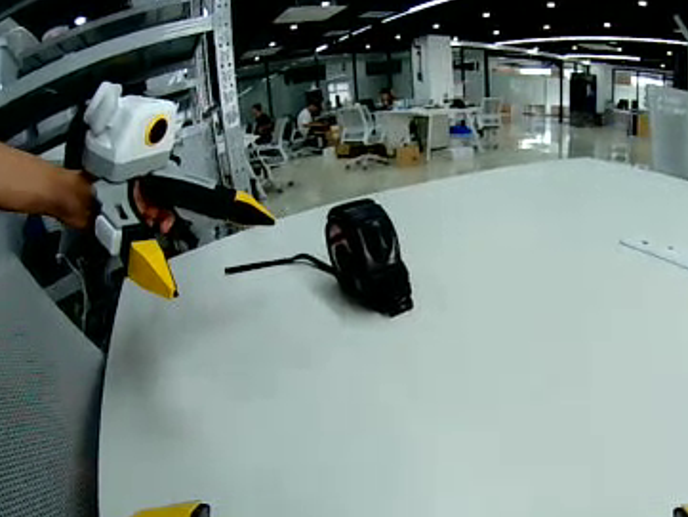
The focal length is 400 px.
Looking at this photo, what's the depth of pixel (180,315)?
40.0 cm
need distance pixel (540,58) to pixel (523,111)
100.7 cm
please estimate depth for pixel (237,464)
20.8 cm
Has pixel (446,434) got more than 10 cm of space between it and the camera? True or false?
True
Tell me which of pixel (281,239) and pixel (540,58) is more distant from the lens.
Pixel (540,58)
